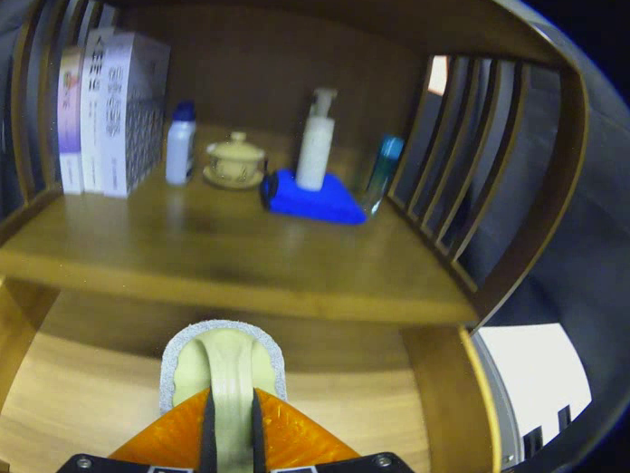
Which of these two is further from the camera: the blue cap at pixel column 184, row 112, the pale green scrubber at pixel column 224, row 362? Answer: The blue cap.
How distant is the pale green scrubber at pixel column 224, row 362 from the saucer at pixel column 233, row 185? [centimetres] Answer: 31.8cm.
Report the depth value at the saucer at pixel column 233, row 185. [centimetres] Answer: 40.1cm.
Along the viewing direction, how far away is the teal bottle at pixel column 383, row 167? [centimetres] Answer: 46.6cm.
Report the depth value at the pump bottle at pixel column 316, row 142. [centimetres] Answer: 42.8cm.
